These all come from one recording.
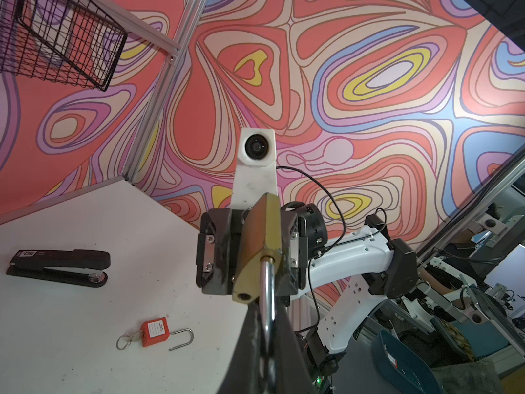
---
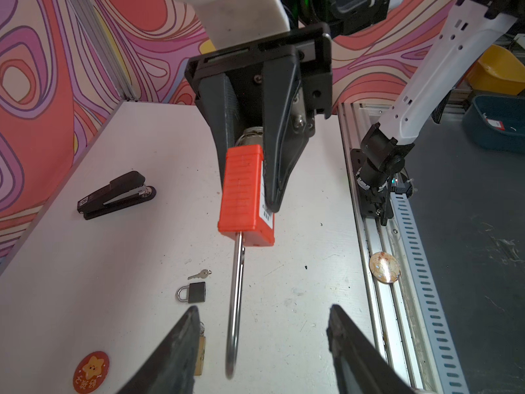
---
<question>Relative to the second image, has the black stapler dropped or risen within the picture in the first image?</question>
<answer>dropped</answer>
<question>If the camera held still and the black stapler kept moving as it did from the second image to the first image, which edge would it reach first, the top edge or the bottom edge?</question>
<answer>the bottom edge</answer>
